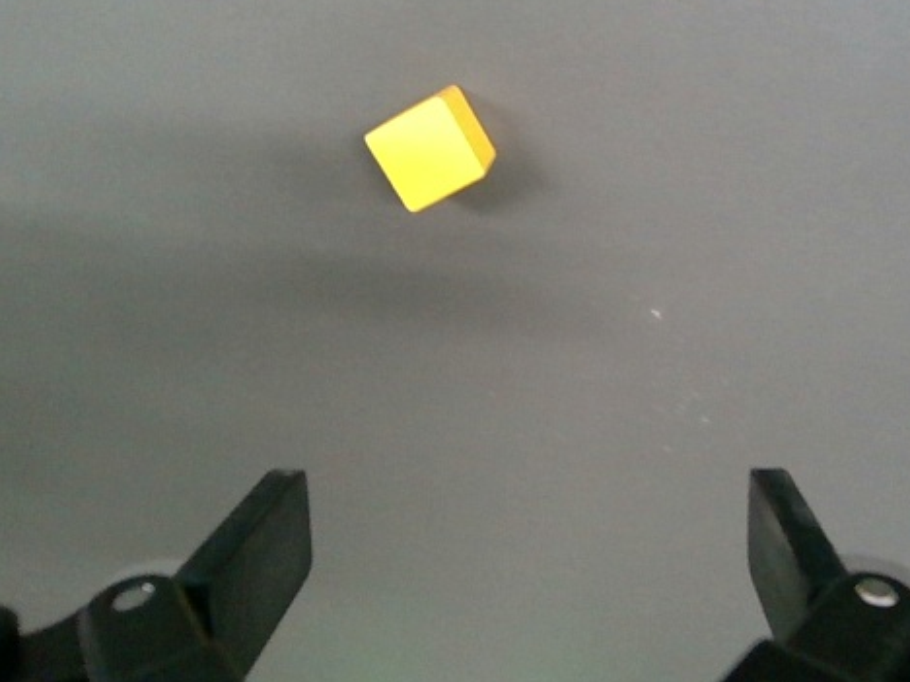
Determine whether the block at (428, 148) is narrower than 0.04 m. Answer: Nope
